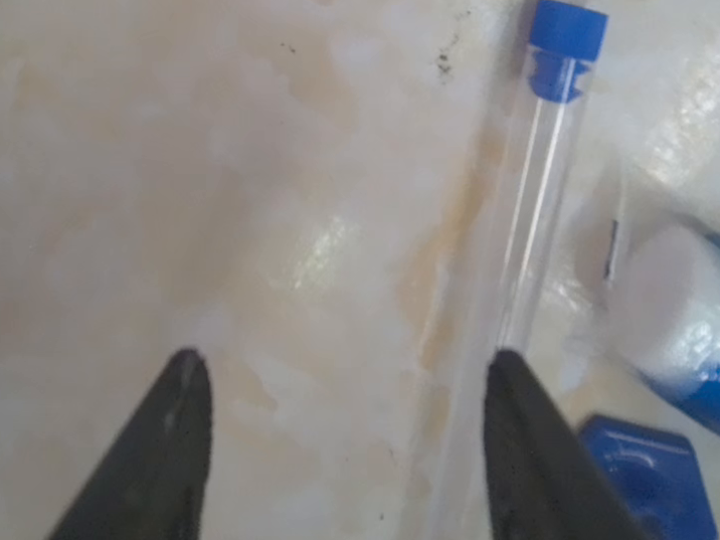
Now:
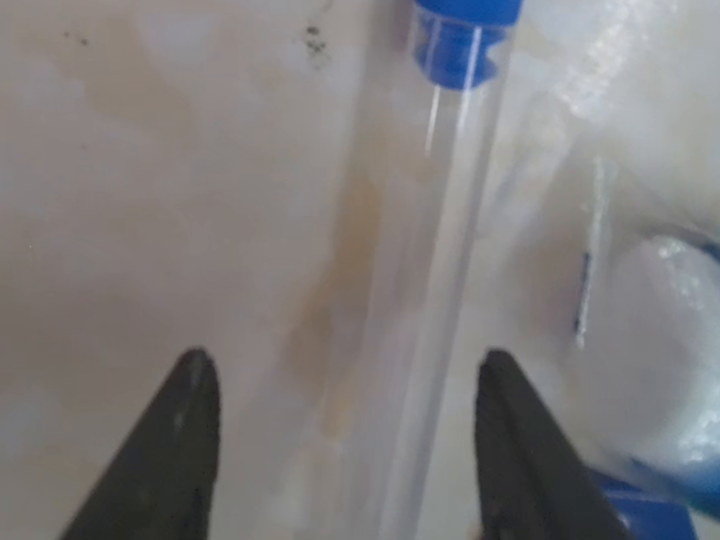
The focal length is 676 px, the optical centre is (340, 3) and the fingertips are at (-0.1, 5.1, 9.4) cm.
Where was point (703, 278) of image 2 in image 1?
[698, 247]
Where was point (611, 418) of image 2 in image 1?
[625, 333]
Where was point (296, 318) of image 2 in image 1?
[411, 268]
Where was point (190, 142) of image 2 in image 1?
[353, 127]
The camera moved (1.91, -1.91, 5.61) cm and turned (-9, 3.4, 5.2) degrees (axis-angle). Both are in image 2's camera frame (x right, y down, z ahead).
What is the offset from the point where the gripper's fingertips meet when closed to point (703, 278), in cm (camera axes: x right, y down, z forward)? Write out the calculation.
In image 1: (698, 247)
Lens distortion: small
With the camera's turn undone = (698, 247) rotated by (9, -3.4, -5.2) degrees = (650, 99)
Shift in y = 99 - 278 = -179 px
Pixels from centre = 99 - 3 = 96 px
Depth = (focal length × move down - pixels from centre × move ahead) / shift = (676 × (-1.91) - 96 × 5.61) / (-179) = (-1291.16 - 538.56) / (-179) = -1829.72 / (-179) = 10.2 cm
Right of the camera ≈ 5.5 cm
Down from the camera ≈ 3.9 cm
Offset = (right, down, depth) - fingertips = (5.5, 3.9, 10.2) - (-0.1, 5.1, 9.4) = (5.6, -1.2, 0.8) cm
If I closed now, would that point be between the fingertips? no
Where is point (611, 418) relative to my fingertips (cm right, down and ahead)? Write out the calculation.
In image 1: (625, 333)
Lens distortion: small
With the camera's turn undone = (625, 333) rotated by (9, -3.4, -5.2) degrees = (586, 182)
Shift in y = 182 - 418 = -236 px
Pixels from centre = 182 - 3 = 179 px
Depth = (focal length × move down - pixels from centre × move ahead) / shift = (676 × (-1.91) - 179 × 5.61) / (-236) = (-1291.16 - 1004.19) / (-236) = -2295.35 / (-236) = 9.7 cm
Right of the camera ≈ 3.9 cm
Down from the camera ≈ 5.6 cm
Offset = (right, down, depth) - fingertips = (3.9, 5.6, 9.7) - (-0.1, 5.1, 9.4) = (4.0, 0.5, 0.3) cm
If I closed now, would that point be between the fingertips? maybe
